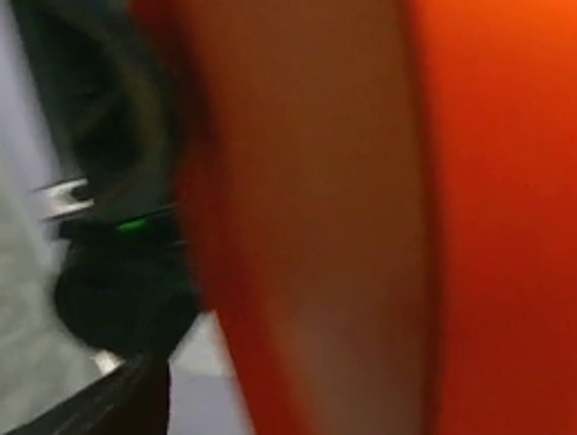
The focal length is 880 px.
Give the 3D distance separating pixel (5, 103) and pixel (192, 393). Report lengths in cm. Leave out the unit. 39.4
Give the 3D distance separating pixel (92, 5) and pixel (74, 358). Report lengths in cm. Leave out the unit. 71.0
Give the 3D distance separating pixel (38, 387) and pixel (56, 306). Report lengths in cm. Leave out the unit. 48.7
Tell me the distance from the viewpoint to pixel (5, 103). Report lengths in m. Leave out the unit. 1.033
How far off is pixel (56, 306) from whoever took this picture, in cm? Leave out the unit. 38.3
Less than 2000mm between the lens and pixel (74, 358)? Yes
